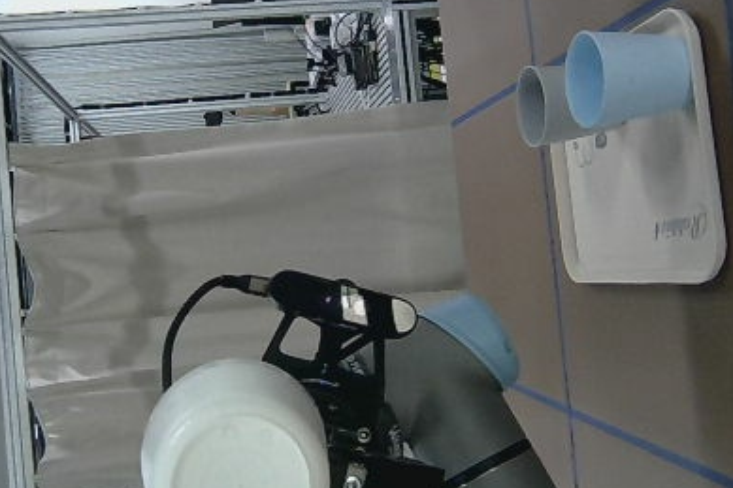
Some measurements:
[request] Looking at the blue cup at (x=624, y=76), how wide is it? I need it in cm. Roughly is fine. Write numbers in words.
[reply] Seven centimetres
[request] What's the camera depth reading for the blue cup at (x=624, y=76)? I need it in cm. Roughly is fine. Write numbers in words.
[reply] Sixty-six centimetres
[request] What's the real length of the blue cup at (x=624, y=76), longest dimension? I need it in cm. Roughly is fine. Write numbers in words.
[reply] Ten centimetres
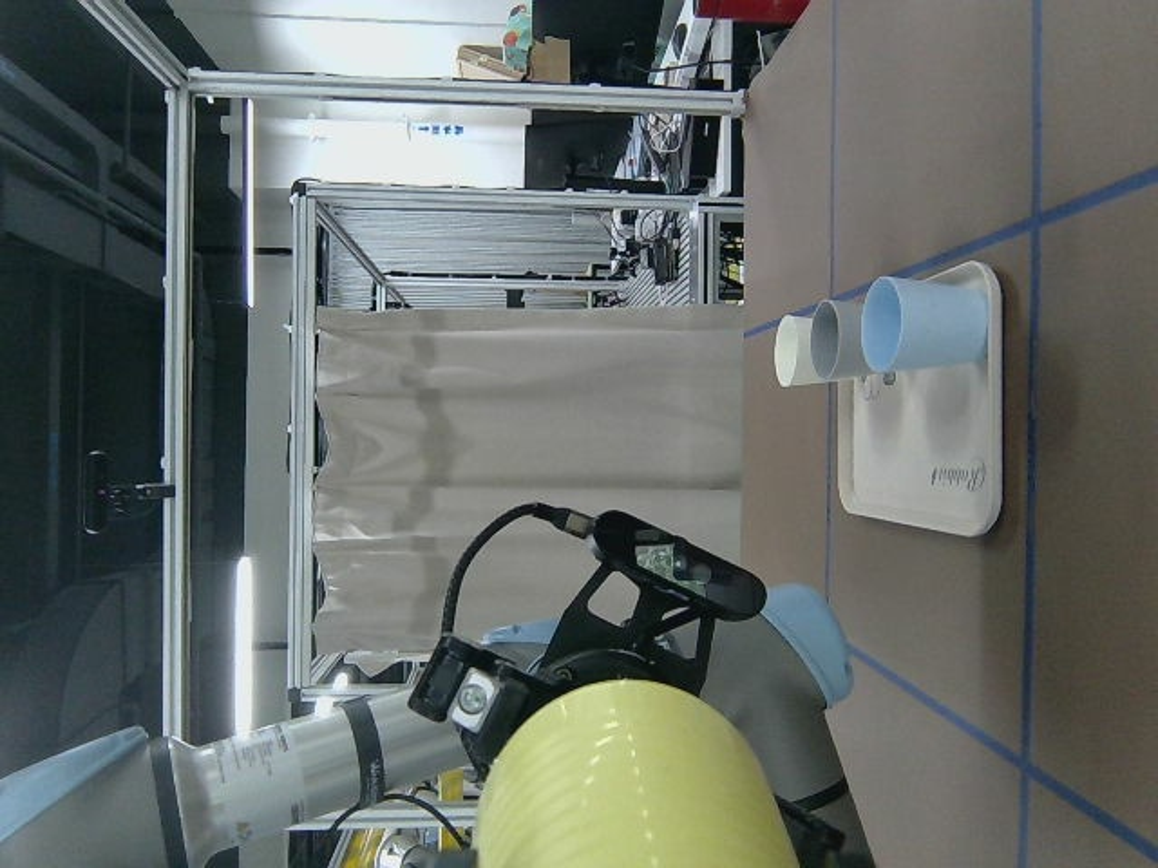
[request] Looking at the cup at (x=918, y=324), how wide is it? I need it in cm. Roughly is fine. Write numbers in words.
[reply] Seven centimetres
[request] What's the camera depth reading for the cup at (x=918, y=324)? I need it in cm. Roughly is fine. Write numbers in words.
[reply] Sixty-three centimetres
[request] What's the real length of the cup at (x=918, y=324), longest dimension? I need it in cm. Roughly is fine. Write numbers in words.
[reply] Ten centimetres
